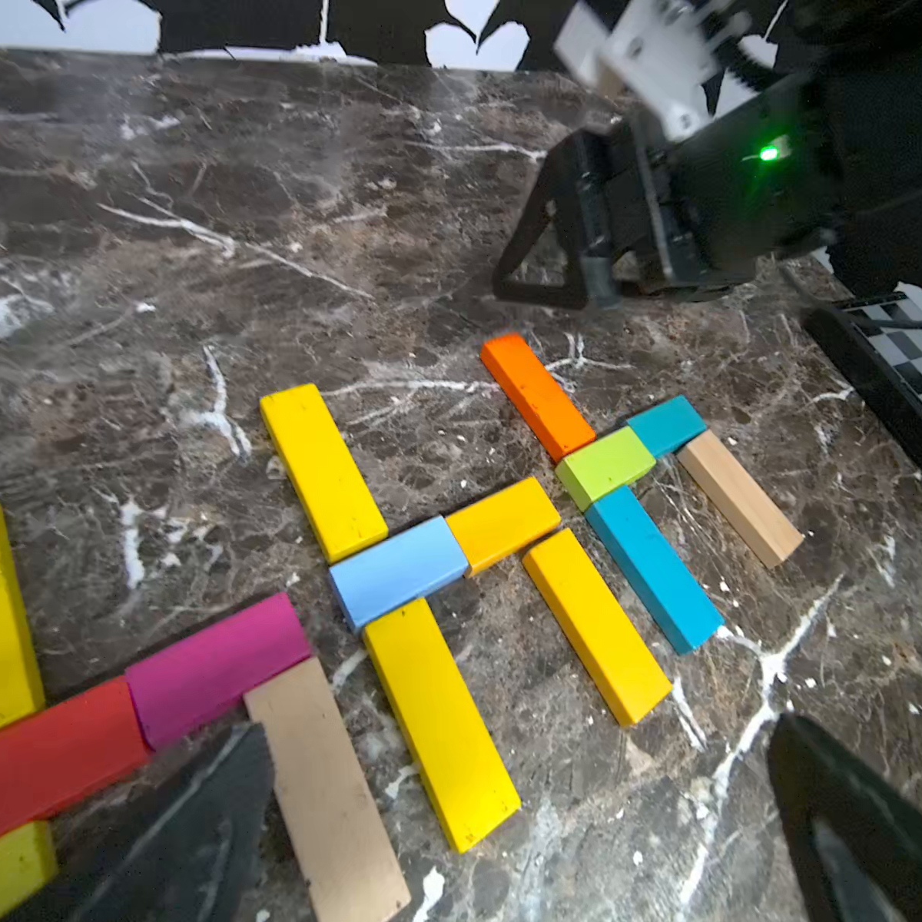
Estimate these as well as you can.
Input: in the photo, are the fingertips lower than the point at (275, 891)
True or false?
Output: False.
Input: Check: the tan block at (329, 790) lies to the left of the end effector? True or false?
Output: True.
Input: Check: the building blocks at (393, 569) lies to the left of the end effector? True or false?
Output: True.
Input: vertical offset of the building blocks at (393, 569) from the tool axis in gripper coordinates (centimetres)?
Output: 7.0 down
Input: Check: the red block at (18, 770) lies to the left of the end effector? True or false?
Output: True.
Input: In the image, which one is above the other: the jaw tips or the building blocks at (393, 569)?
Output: The building blocks at (393, 569).
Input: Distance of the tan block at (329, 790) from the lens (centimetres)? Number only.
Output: 19.4
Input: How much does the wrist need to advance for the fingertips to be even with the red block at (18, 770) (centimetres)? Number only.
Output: 4.5
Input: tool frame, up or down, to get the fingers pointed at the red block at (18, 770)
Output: down
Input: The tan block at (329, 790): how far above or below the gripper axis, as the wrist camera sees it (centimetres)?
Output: 10.7 down
